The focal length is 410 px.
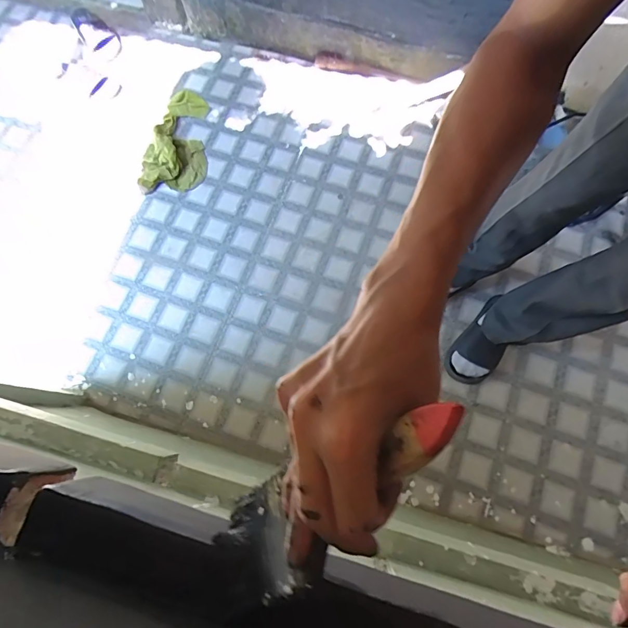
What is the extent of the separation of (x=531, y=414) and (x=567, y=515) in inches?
9.51

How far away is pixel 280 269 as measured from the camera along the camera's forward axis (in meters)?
1.224

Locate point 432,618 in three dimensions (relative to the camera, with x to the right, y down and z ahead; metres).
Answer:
(0.071, 0.184, 0.248)

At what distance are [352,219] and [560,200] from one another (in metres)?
0.689

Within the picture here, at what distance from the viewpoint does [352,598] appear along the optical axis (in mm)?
255

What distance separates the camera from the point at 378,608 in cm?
25.2

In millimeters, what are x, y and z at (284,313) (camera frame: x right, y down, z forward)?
(-86, -2, 1175)

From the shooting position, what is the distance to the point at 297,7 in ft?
4.392

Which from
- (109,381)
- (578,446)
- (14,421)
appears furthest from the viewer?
(109,381)

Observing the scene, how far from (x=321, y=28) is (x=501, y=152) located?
1351 mm

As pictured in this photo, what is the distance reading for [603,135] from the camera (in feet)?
1.762

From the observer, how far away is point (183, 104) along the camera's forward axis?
135.9 centimetres

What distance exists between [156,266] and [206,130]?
0.512 metres

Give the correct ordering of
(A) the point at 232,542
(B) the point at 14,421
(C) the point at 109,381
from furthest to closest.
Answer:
(C) the point at 109,381, (B) the point at 14,421, (A) the point at 232,542

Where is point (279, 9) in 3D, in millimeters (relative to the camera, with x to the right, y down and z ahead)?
(-116, -1025, 1378)

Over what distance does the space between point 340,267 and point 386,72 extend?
72.2 centimetres

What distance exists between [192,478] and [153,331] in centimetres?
72.0

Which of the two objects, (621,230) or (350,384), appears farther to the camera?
(621,230)

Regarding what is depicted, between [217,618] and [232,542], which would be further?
[232,542]

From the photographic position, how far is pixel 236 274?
1216mm

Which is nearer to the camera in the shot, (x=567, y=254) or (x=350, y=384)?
(x=350, y=384)

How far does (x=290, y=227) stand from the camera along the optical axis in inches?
49.69

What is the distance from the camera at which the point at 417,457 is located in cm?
18.9
